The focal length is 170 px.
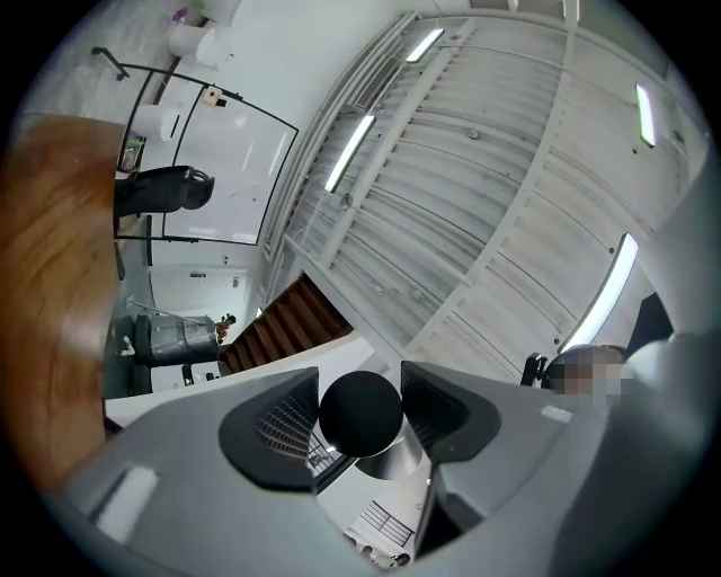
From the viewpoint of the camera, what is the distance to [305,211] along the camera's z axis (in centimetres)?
296.7

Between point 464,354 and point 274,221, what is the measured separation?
377.7 centimetres

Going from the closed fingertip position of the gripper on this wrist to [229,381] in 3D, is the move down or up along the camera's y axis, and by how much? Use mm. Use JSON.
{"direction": "down", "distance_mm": 568}

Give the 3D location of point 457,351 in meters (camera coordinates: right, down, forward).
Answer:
(1.044, 0.684, 1.590)

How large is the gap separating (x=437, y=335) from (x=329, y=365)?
1278 millimetres

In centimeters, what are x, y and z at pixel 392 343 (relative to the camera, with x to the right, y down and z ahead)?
(35.8, 61.1, 175.9)

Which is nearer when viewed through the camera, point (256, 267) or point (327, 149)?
point (327, 149)

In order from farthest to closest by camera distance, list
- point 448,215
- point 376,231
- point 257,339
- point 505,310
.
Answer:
point 257,339 → point 376,231 → point 448,215 → point 505,310

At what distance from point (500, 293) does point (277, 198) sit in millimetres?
3742

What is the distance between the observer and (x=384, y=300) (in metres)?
2.083

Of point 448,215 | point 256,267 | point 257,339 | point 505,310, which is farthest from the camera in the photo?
point 256,267

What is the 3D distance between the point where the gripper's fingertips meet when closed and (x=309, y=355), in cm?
148.1

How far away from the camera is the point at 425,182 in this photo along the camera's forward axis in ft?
5.677

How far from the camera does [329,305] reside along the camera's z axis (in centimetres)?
248.4

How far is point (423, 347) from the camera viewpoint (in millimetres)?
1824

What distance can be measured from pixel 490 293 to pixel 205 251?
4.373 m

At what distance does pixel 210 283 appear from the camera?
2.939 m

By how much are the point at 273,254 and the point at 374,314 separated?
2411 mm

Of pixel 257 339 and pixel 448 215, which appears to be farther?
pixel 257 339

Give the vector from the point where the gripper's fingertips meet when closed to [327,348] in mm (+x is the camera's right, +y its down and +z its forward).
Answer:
(-317, 550, 1463)

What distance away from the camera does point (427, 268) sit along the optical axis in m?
1.761

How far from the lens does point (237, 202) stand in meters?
1.243

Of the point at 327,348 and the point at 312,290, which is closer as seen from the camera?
the point at 327,348

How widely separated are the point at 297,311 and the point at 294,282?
0.500 metres

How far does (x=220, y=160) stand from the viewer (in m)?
0.933

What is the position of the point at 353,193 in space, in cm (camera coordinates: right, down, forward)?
(-8.1, -124.2, 209.2)

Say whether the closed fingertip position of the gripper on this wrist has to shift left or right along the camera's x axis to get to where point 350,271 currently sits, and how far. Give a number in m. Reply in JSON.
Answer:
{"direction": "left", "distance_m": 0.127}
